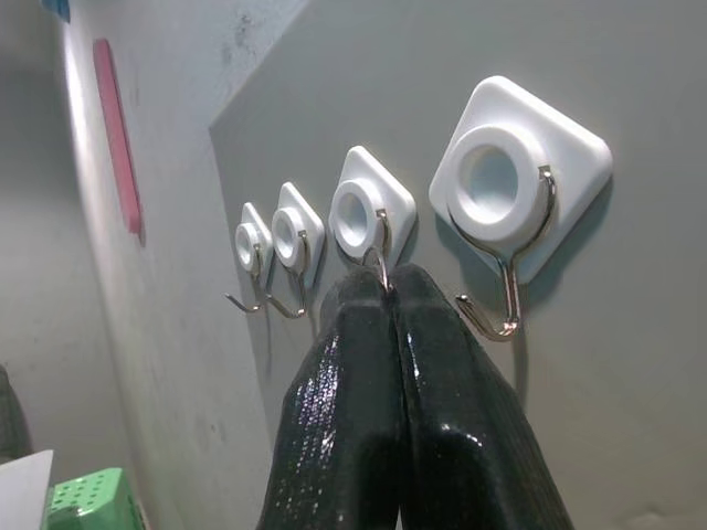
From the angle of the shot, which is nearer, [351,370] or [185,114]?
[351,370]

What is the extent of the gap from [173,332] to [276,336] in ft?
1.29

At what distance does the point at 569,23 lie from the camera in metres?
0.10

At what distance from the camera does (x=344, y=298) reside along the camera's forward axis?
0.08 meters

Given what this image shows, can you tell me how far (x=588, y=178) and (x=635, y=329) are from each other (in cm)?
3.3

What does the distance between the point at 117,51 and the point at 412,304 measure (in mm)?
626

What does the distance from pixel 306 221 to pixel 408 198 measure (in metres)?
0.07

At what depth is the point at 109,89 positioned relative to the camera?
24.18 inches

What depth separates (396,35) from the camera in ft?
0.45

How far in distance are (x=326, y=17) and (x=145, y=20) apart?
329 mm

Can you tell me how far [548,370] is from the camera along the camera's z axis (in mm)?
112

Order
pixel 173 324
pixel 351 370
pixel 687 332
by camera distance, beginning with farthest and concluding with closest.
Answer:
pixel 173 324
pixel 687 332
pixel 351 370

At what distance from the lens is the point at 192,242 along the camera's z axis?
414 mm

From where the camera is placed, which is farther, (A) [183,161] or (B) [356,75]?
(A) [183,161]

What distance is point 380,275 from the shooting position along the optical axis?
101 mm

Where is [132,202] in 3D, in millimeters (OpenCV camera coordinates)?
(-314, -81, 643)

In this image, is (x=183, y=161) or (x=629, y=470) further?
(x=183, y=161)

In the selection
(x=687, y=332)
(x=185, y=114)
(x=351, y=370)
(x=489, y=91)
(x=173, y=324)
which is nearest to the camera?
(x=351, y=370)

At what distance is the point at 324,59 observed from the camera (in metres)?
0.17

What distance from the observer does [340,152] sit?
0.17m

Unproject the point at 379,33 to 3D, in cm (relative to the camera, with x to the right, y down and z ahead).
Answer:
(0.8, -7.1, 14.2)

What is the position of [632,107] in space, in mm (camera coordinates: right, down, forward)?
(54, -29, 87)
